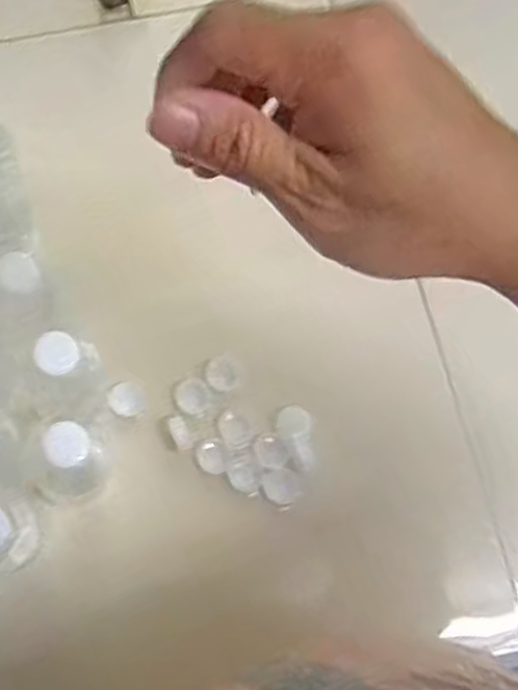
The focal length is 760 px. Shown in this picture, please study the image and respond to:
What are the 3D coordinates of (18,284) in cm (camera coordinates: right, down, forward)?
(-14.8, -3.7, 44.7)

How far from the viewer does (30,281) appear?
1.493ft

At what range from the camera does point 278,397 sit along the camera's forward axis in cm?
70.9

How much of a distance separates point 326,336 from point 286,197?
44.8 cm

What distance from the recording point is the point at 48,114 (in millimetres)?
666

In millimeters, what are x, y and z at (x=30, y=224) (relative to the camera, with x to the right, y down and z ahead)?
(-191, -100, 611)

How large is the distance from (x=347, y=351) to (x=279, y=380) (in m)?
0.066

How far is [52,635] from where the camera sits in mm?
608

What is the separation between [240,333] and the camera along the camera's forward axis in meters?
0.710

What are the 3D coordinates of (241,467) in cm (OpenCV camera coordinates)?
(-1.7, 9.8, 61.6)

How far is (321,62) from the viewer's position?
23.9 cm

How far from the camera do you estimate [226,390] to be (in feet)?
2.096

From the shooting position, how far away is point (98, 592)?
63.1 cm

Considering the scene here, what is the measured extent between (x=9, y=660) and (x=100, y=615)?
0.277 feet

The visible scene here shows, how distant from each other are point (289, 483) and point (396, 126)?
42.1 cm

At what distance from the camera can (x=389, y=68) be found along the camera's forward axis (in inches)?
9.48
